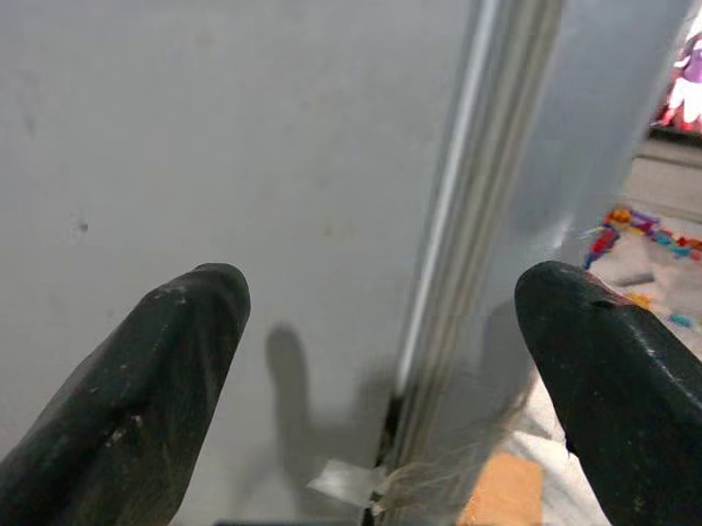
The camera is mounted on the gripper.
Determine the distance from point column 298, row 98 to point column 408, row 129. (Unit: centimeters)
About 3.5 cm apart.
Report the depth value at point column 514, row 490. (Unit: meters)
0.889 m.
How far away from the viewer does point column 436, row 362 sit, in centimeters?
Around 16.9 cm.
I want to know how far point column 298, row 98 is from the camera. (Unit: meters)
0.136 m or so.
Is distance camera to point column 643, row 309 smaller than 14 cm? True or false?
true
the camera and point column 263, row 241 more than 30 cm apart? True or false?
false
